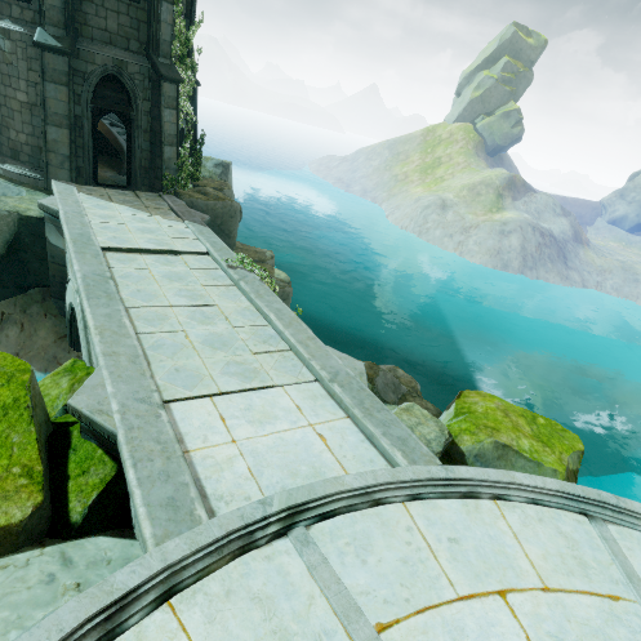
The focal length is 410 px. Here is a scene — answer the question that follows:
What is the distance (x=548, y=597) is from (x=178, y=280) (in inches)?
354

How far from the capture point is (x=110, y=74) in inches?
553

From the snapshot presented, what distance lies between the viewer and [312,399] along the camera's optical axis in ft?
23.1

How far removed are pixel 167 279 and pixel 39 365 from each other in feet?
22.1

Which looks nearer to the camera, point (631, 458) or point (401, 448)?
point (401, 448)

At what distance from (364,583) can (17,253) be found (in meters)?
14.0

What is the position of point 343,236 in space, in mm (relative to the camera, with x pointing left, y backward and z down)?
(-2792, -52921, -10275)

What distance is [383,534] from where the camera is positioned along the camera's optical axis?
15.8 feet

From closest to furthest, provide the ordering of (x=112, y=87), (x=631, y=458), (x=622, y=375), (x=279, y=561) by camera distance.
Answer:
(x=279, y=561), (x=112, y=87), (x=631, y=458), (x=622, y=375)

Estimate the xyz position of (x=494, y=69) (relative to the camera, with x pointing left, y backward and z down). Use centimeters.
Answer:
(-2530, -6509, -3646)

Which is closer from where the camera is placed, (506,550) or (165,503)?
(165,503)

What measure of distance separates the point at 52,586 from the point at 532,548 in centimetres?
564

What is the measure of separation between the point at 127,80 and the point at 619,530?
17562 mm

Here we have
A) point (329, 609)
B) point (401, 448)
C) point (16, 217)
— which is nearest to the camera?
point (329, 609)

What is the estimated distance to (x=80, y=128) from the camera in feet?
46.4

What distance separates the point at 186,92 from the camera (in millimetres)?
16684

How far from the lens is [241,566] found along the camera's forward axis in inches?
158

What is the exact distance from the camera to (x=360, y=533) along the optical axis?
4.75m

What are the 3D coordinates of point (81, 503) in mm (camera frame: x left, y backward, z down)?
(3061, -4972, 2352)

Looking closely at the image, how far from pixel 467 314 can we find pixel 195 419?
3588 centimetres

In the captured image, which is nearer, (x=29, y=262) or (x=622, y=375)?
(x=29, y=262)

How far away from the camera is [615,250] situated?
5792 centimetres

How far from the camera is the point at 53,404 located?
7015 mm
